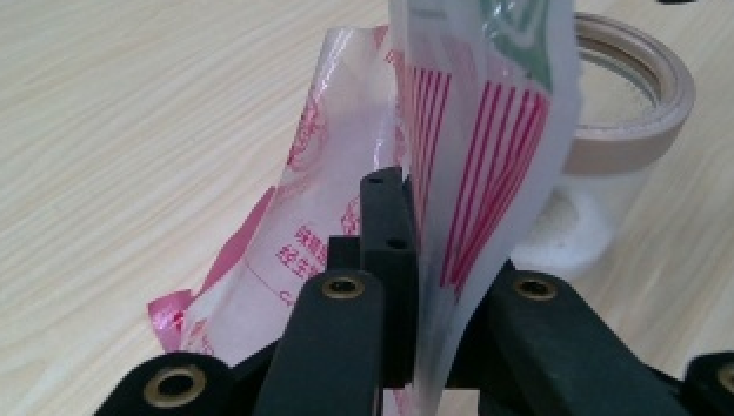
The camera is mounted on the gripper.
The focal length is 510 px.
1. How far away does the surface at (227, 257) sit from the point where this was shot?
about 0.236 m
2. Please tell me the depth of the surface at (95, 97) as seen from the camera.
about 0.322 m
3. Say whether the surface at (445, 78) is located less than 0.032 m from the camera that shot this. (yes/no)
no
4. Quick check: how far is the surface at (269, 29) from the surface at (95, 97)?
about 0.127 m
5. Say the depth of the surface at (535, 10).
about 0.062 m
